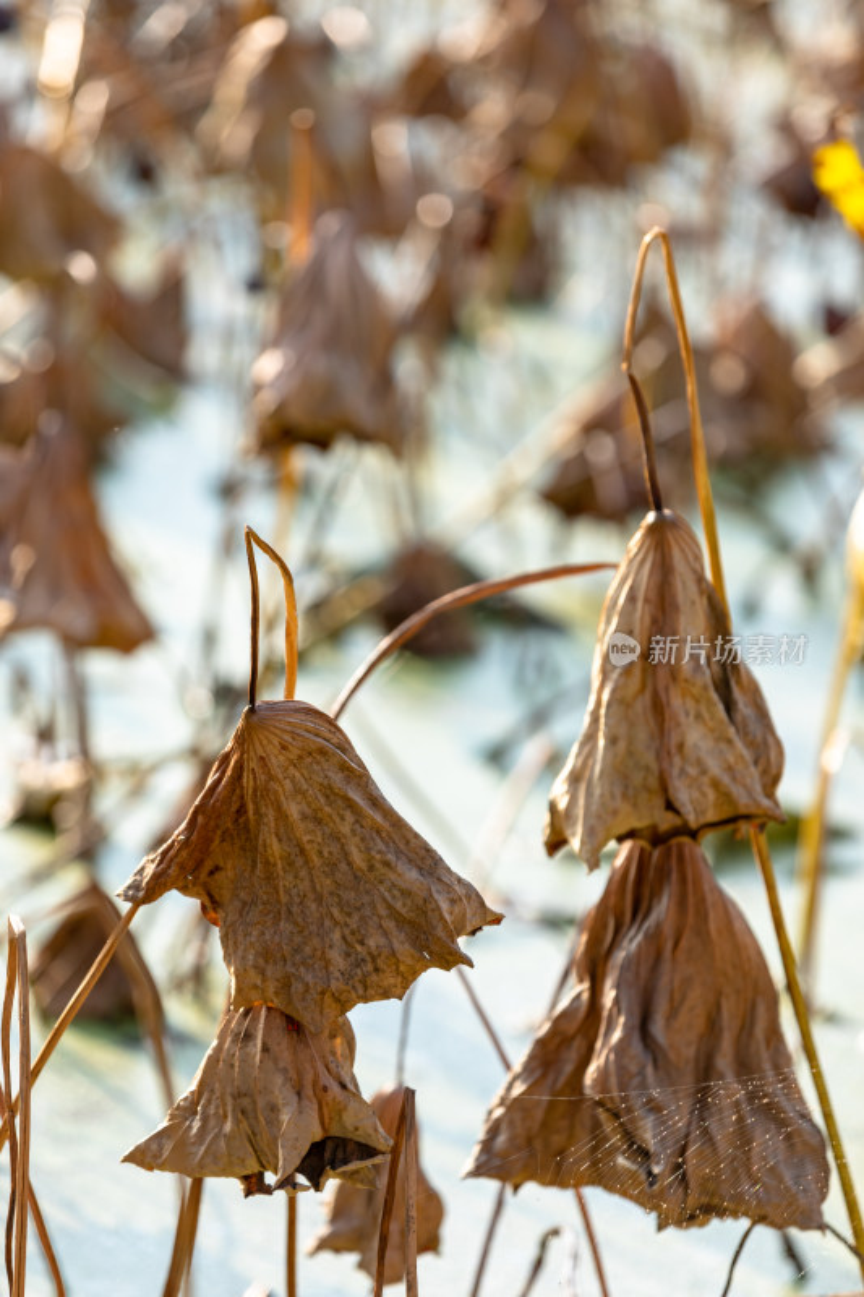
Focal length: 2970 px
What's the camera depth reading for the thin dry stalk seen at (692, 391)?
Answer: The depth at the thin dry stalk seen at (692, 391) is 1.76 m.
